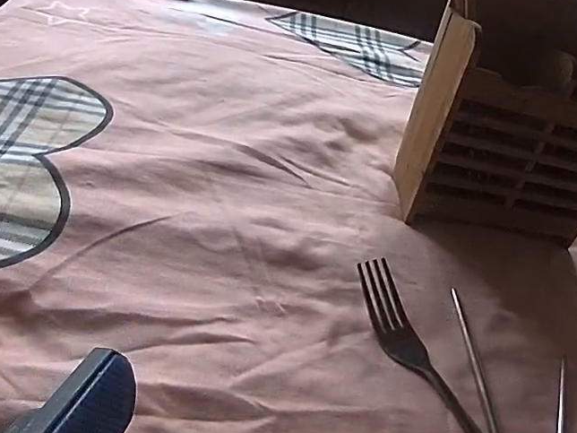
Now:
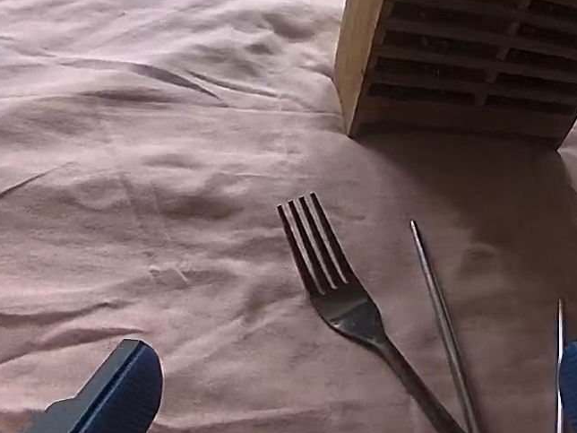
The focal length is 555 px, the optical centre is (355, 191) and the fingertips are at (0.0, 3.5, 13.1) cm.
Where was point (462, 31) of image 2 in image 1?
[500, 147]
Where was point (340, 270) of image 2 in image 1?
[398, 317]
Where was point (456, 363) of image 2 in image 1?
[483, 392]
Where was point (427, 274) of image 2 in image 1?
[463, 328]
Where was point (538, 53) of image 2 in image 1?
[558, 168]
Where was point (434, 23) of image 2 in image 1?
[479, 139]
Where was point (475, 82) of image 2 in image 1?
[506, 187]
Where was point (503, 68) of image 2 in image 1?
[529, 178]
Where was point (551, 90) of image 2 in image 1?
[565, 198]
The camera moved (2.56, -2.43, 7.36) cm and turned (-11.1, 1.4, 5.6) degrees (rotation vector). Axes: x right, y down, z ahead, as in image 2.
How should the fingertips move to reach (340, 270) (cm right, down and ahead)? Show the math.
In image 1: (398, 317)
Lens distortion: small
Corrected for the turn = (398, 317) rotated by (11.1, -1.4, -5.6) degrees = (390, 203)
Disparity in y = 203 - 270 = -67 px
Pixels from centre = 203 - 191 = 12 px
Depth = (focal length * move down - pixels from centre * move ahead) / disparity = (555 * (-2.43) - 12 * 7.36) / (-67) = (-1348.65 - 88.32) / (-67) = -1436.97 / (-67) = 21.4 cm
Right of the camera = (x - centre x) * depth / focal length = (340 - 355) * 21.4 / 555 = -0.6 cm
Down from the camera = (y - centre y) * depth / focal length = (270 - 191) * 21.4 / 555 = 3.0 cm
Offset = (right, down, depth) - fingertips = (-0.6, 3.0, 21.4) - (0.0, 3.5, 13.1) = (-0.6, -0.5, 8.3) cm
If I closed now, would that point be between the fingertips? no
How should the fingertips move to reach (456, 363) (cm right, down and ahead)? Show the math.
In image 1: (483, 392)
Lens distortion: noticeable, but triangulation still works here
Corrected for the turn = (483, 392) rotated by (11.1, -1.4, -5.6) degrees = (476, 265)
Disparity in y = 265 - 363 = -98 px
Pixels from centre = 265 - 191 = 74 px
Depth = (focal length * move down - pixels from centre * move ahead) / disparity = (555 * (-2.43) - 74 * 7.36) / (-98) = (-1348.65 - 544.64) / (-98) = -1893.29 / (-98) = 19.3 cm
Right of the camera: about 3.7 cm
Down from the camera: about 6.3 cm
Offset = (right, down, depth) - fingertips = (3.7, 6.3, 19.3) - (0.0, 3.5, 13.1) = (3.7, 2.8, 6.2) cm
If I closed now, would that point be between the fingertips? no
